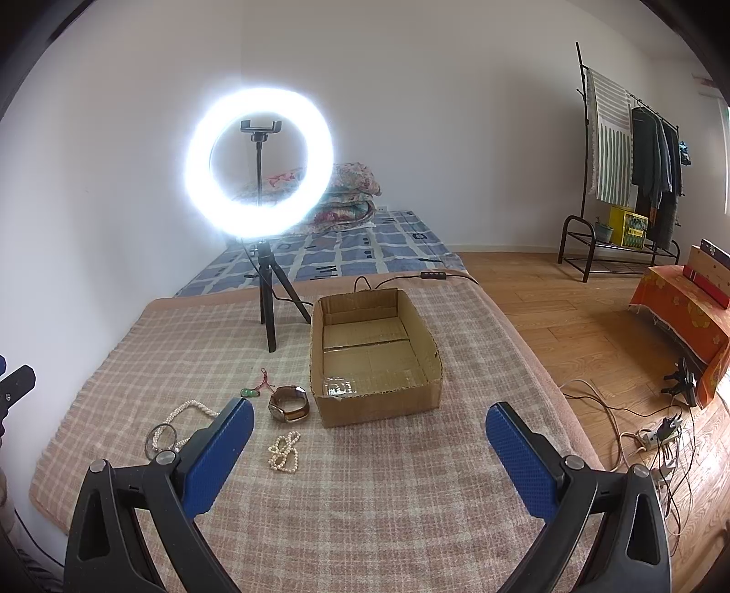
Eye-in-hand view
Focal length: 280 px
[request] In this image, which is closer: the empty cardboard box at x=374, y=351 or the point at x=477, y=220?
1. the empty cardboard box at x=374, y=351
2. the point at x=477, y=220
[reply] 1.
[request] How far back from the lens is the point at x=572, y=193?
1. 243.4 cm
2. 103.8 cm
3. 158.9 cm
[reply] 3.
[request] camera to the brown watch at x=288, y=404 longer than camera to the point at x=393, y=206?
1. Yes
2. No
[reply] 2.
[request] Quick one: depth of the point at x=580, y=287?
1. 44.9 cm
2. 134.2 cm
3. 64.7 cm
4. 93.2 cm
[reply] 2.
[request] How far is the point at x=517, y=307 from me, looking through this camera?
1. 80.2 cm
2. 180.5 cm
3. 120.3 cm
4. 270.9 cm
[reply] 3.
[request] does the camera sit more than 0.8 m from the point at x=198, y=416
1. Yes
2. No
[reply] 2.
